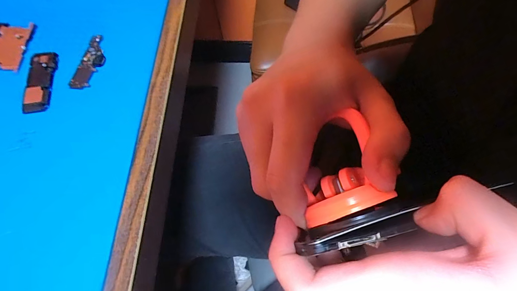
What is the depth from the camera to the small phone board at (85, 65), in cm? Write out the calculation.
Edge pixels: (102, 36), (75, 89)
Physical size across the view ~ 5.6 cm
Size in the image = sqrt((102 - 75)**2 + (89 - 36)**2) = 59 px
Focal length ~ 290 px
Distance = focal length * physical size / size in the image = 290 * 5.6 / 59 = 27.5 cm
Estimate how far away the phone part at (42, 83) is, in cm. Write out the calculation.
Edge pixels: (46, 52), (33, 113)
Physical size across the view ~ 5.6 cm
Size in the image = sqrt((46 - 33)**2 + (113 - 52)**2) = 62 px
Distance = focal length * physical size / size in the image = 290 * 5.6 / 62 = 26.2 cm
